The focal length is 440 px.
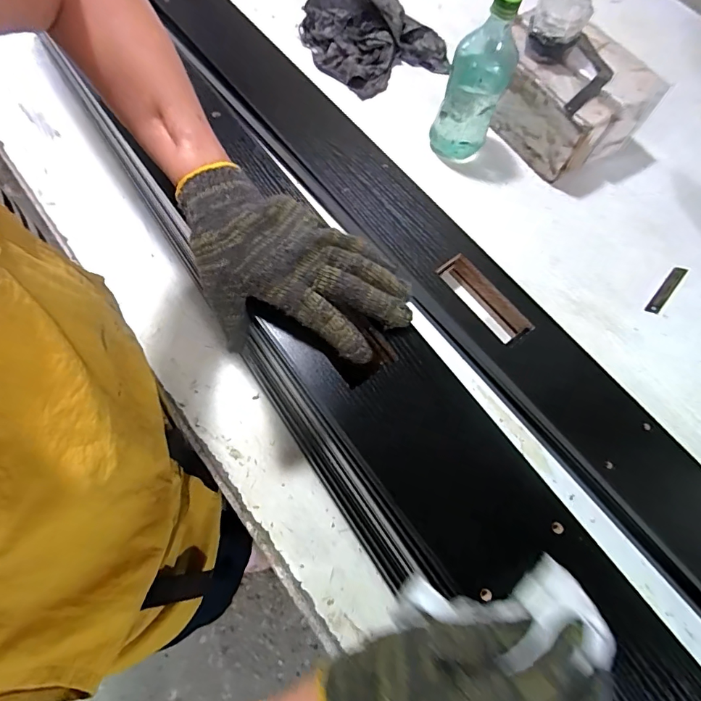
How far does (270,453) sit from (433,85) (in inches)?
25.68

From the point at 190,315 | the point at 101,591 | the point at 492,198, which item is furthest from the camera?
the point at 492,198

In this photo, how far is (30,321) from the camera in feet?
0.705

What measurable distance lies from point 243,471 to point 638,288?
1.879ft

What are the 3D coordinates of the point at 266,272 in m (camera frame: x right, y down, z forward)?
(-0.060, -0.054, 0.307)

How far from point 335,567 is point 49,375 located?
344mm

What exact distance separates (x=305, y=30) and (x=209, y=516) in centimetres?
78.8

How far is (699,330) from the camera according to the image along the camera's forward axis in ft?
1.956

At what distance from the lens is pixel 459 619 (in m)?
0.261

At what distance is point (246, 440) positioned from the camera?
492mm

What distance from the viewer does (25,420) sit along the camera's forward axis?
8.29 inches

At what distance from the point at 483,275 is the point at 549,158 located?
244 millimetres

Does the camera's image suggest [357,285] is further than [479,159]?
No

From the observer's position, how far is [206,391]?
1.662 ft

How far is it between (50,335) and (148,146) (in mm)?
177

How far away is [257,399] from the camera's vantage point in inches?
20.06

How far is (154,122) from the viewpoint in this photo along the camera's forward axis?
0.322m

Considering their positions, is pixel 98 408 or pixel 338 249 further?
pixel 338 249

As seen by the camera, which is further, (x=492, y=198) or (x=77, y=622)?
(x=492, y=198)

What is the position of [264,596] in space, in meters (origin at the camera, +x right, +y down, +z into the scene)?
(-0.248, 0.703, 1.222)

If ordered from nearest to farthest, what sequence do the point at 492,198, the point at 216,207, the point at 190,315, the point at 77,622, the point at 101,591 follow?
the point at 77,622
the point at 101,591
the point at 216,207
the point at 190,315
the point at 492,198

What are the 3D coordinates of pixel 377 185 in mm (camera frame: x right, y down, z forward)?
(34, -216, 582)

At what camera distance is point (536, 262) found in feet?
2.029
